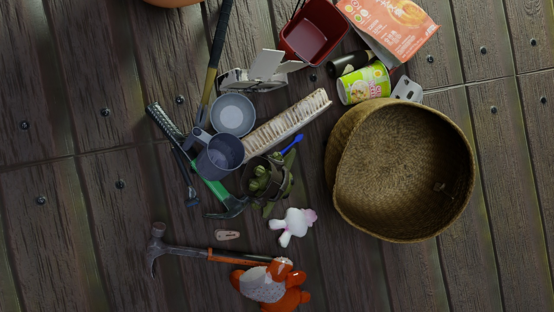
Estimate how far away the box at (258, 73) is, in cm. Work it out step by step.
Opposite edges: (217, 87), (308, 63)
Physical size across the line of sight ≈ 20.4 cm
Apparent size = √((308 - 217)² + (87 - 63)²) = 94 px
Focal length ≈ 400 px
Distance from the camera = focal length × physical size / apparent size = 400 × 20.4 / 94 = 86.8 cm
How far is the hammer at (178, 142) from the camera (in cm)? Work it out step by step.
Opposite edges: (145, 110), (242, 212)
Physical size across the line of sight ≈ 32.1 cm
Apparent size = √((242 - 145)² + (212 - 110)²) = 141 px
Distance from the camera = focal length × physical size / apparent size = 400 × 32.1 / 141 = 91.1 cm
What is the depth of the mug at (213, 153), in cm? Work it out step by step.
Opposite edges: (182, 149), (244, 149)
Physical size across the line of sight ≈ 13.5 cm
Apparent size = 244 - 182 = 62 px
Distance from the camera = focal length × physical size / apparent size = 400 × 13.5 / 62 = 87.1 cm
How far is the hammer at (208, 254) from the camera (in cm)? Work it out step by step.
Opposite edges: (148, 271), (273, 257)
Physical size across the line of sight ≈ 29.0 cm
Apparent size = √((273 - 148)² + (271 - 257)²) = 126 px
Distance from the camera = focal length × physical size / apparent size = 400 × 29.0 / 126 = 92.1 cm
